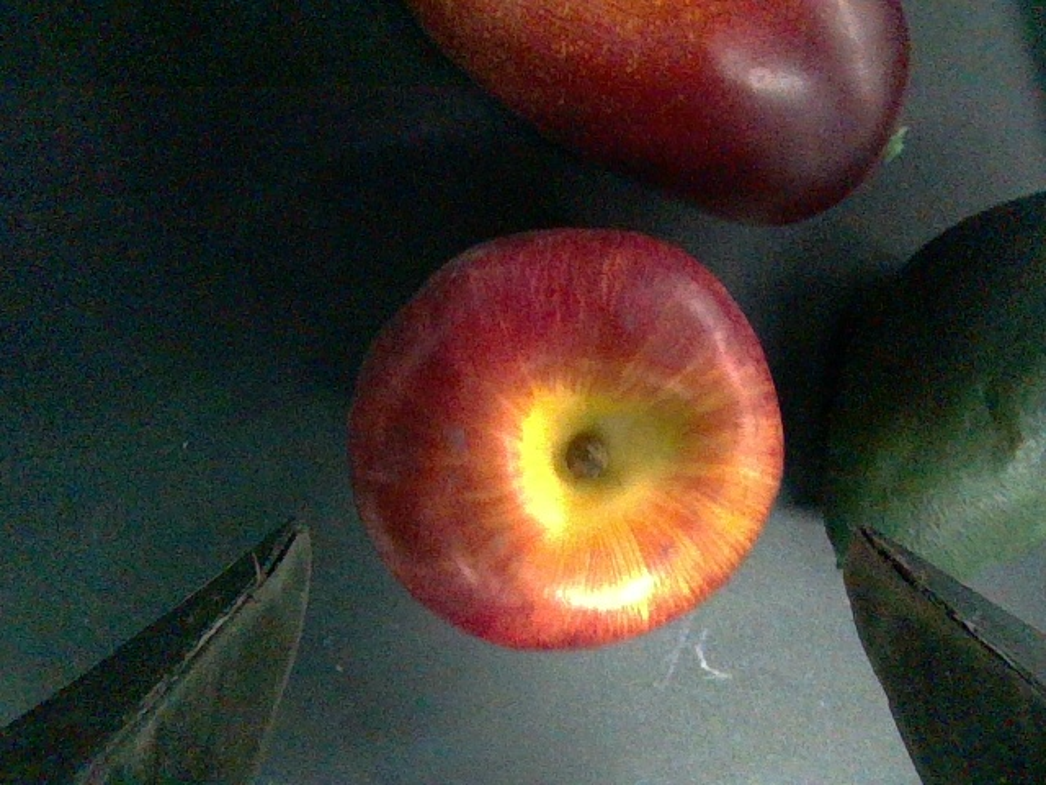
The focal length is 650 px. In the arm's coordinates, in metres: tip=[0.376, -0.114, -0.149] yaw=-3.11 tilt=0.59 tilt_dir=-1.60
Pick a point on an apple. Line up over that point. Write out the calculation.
Apple: at (566, 439)
Where the gripper would land: (572, 545)
Error right in the image ~ -0.001 m
Error up in the image ~ 0.016 m
Image right, in the arm's axes = (cos(yaw), sin(yaw)) = (cos(-3.11), sin(-3.11)) = (-1.000, -0.032)
Image up, in the arm's axes = (-sin(yaw), cos(yaw)) = (0.032, -1.000)
Move = error right * image right + error up * image up = -0.001 * (-1.000, -0.032) + 0.016 * (0.032, -1.000) = (0.002, -0.016) m
Target = tip + move = (0.376, -0.114) + (0.002, -0.016) = (0.378, -0.130) m
Length of the move = sqrt(0.002**2 + (-0.016)**2) = 0.016 m
Lined up to begin with (within 0.02 m)? 0.016 < 0.02, so yes
